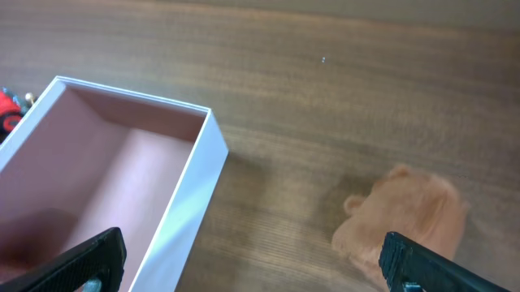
Question: How much approach distance remains between the fingertips and the tan plush toy?
Answer: About 9.2 cm.

Question: For the next grasp on the tan plush toy, shift left or shift right?
Answer: Right.

